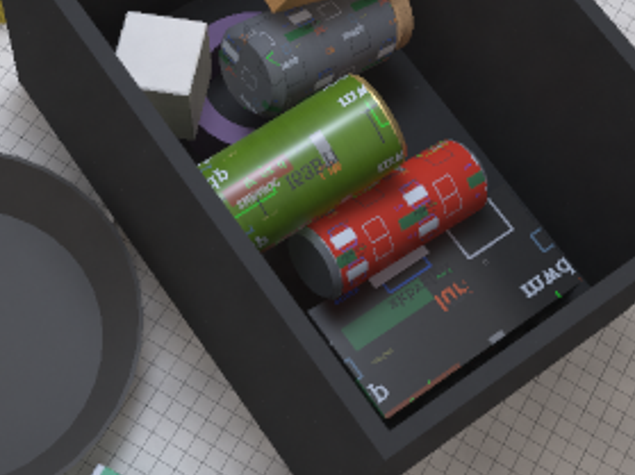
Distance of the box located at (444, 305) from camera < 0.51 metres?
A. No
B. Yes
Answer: A
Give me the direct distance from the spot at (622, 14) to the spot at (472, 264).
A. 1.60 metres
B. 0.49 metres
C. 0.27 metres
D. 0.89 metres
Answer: C
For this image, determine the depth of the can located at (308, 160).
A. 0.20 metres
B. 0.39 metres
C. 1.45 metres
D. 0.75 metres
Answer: D
